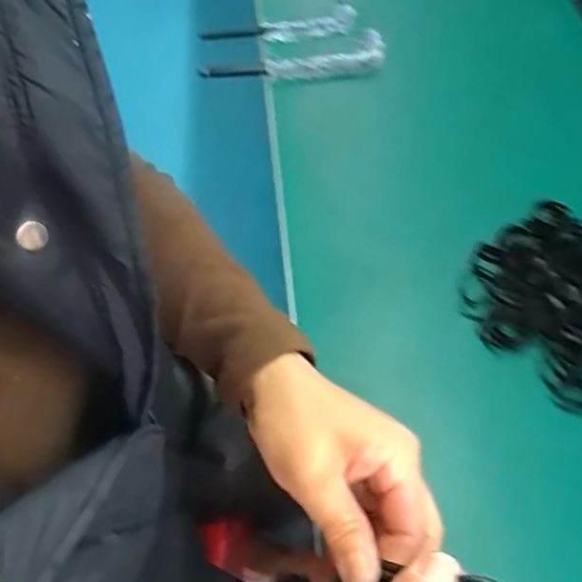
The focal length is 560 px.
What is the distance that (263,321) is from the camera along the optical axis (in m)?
0.30

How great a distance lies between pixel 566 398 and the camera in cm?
37.4

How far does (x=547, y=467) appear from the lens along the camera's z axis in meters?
0.38

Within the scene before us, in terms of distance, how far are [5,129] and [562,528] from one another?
0.39 meters

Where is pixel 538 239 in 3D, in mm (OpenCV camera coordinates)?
(187, -39, 425)

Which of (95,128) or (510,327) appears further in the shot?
(510,327)

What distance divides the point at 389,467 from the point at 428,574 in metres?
0.05

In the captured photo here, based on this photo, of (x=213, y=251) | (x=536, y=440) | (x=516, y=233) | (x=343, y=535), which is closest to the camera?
(x=343, y=535)

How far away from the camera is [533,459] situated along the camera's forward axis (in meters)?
0.39

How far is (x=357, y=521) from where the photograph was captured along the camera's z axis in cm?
25.6

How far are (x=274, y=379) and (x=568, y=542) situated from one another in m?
0.23

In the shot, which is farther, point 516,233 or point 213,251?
point 516,233

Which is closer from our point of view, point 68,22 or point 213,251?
point 68,22

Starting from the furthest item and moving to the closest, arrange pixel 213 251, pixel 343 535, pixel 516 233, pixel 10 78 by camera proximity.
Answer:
1. pixel 516 233
2. pixel 213 251
3. pixel 343 535
4. pixel 10 78

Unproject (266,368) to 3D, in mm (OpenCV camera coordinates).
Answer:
(-13, 40, 288)

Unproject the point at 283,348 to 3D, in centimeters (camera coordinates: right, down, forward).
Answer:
(-0.4, 3.0, 29.4)

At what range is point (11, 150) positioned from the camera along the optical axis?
0.19 m

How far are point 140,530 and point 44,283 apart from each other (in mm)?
144

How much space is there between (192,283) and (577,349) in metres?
0.26

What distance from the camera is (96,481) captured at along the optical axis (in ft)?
0.72

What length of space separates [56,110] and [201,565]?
446 mm

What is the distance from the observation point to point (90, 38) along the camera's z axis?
197 millimetres

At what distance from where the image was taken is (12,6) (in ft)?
0.61
